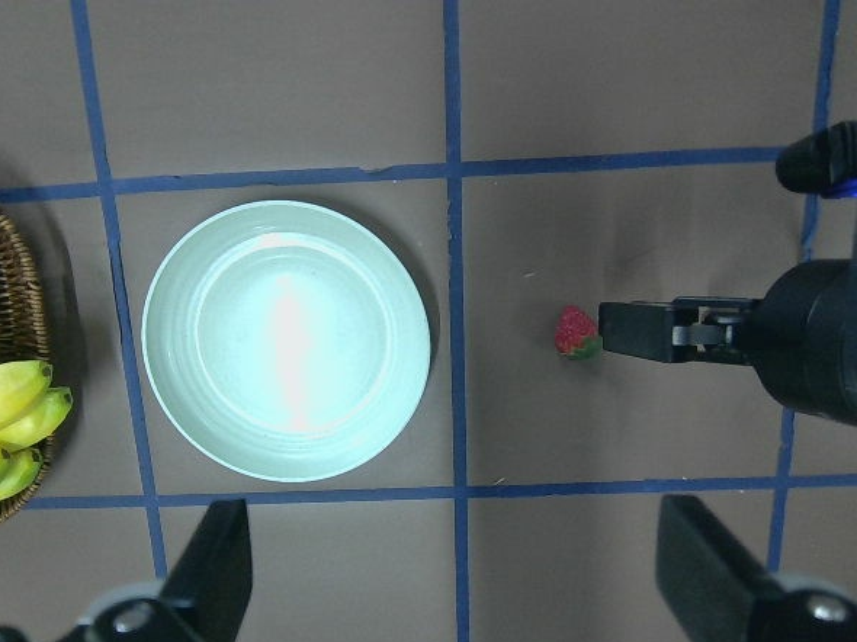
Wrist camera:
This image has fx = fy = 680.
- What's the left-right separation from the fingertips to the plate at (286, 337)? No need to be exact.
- left: 101 mm
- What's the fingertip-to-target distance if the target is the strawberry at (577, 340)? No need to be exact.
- around 318 mm
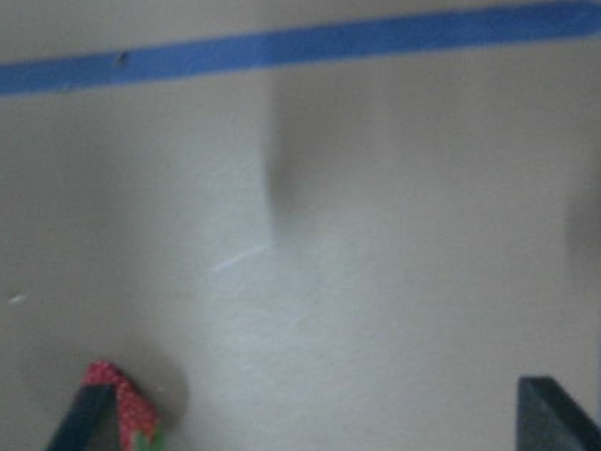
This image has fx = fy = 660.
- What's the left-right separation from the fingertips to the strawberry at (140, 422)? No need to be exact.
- left: 50 mm
